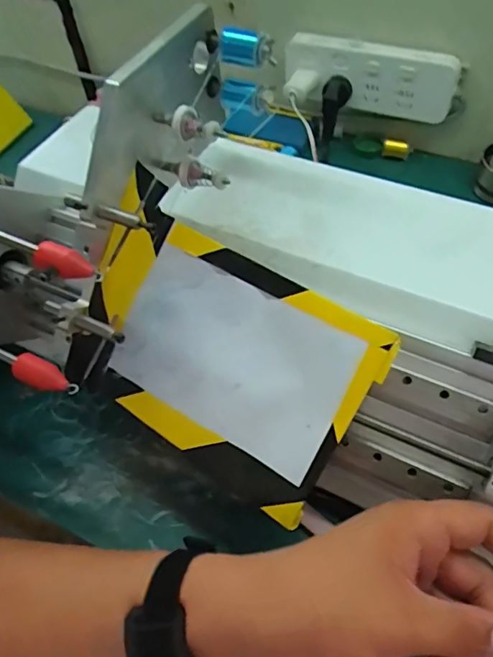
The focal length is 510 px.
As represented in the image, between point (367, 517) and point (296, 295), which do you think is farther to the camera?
point (296, 295)

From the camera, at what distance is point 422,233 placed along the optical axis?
397 millimetres

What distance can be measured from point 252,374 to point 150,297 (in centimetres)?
10.3

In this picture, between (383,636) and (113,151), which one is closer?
(383,636)

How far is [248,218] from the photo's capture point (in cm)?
41.9

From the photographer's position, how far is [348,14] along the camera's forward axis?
76.6cm

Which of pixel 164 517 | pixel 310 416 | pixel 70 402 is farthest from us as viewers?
pixel 70 402

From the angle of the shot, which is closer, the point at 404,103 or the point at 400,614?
the point at 400,614

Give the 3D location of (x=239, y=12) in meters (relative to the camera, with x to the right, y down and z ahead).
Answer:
(-0.009, -0.429, 0.689)

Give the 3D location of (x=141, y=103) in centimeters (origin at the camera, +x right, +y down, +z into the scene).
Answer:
(-7.4, -15.7, 35.5)

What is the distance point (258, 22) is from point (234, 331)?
57.0 centimetres

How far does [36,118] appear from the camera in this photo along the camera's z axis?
0.96 meters

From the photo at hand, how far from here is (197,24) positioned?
365mm

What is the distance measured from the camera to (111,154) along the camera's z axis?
0.34 metres

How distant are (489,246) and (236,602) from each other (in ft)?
1.01

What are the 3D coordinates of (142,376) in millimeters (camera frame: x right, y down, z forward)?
(-79, 36, 387)

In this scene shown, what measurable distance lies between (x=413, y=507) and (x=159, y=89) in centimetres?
32.1

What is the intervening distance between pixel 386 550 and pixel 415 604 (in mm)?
27

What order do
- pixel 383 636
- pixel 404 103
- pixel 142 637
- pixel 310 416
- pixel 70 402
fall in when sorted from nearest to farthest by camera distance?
1. pixel 383 636
2. pixel 142 637
3. pixel 310 416
4. pixel 70 402
5. pixel 404 103

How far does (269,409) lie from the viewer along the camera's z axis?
0.35 m

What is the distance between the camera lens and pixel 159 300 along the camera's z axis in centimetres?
39.2

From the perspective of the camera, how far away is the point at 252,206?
42.9 centimetres

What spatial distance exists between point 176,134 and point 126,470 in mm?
279
